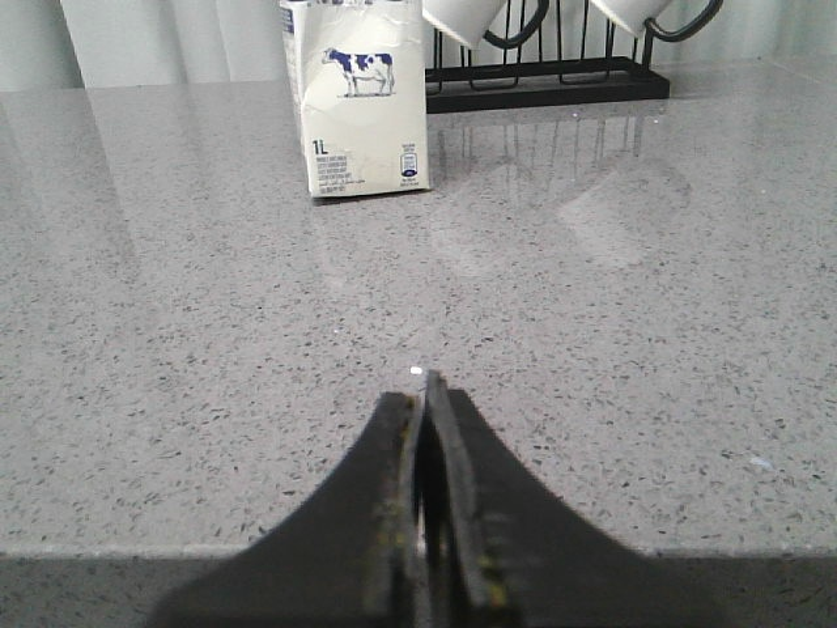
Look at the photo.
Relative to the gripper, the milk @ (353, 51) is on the left.
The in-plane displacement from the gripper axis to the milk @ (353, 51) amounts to 3.2 cm left and 6.9 cm up.
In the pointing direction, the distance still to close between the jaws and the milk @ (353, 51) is 27.9 cm.
